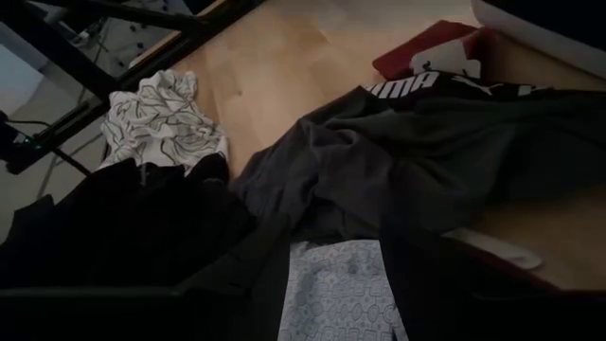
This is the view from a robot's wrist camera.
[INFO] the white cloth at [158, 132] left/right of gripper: left
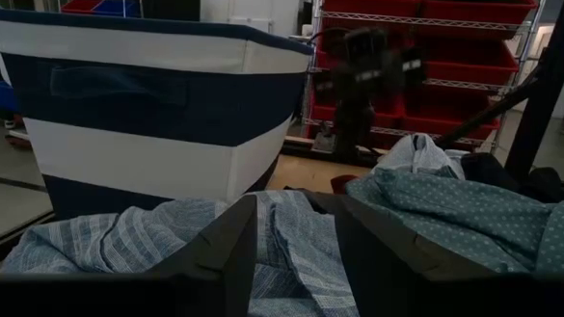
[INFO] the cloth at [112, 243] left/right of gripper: left
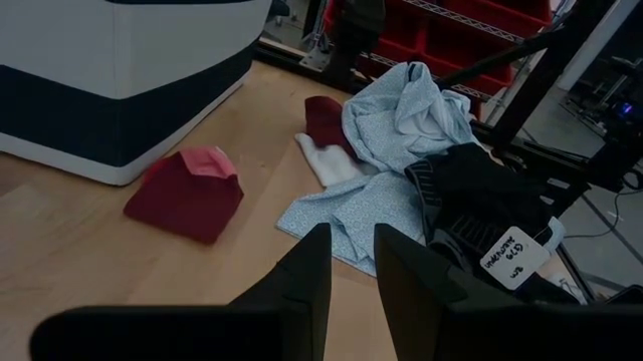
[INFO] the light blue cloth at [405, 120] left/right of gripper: right
